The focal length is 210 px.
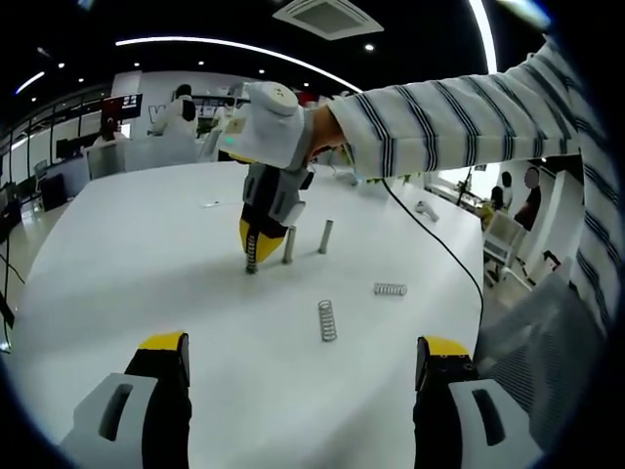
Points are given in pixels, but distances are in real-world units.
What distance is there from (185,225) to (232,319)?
0.247m

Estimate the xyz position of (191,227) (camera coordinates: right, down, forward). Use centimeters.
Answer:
(-22.2, -3.2, 35.2)

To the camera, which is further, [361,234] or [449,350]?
[361,234]

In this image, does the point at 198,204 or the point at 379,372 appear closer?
the point at 379,372

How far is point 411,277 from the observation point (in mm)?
339

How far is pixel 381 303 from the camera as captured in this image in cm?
27.0

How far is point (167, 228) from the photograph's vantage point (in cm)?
33.1

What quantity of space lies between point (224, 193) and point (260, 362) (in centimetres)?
49.3

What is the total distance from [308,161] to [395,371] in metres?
0.239

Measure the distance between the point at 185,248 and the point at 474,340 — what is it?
0.478m

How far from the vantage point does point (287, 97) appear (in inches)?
5.63

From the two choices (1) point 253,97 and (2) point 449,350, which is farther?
(1) point 253,97

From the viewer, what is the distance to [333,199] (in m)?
0.669

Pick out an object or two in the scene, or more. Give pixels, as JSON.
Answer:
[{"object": "pins", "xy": [288, 243]}]

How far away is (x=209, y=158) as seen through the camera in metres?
1.836

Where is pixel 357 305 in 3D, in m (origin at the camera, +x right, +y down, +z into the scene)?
(0.066, 0.081, 0.259)

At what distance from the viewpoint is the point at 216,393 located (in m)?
0.127

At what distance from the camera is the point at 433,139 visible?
0.538 ft
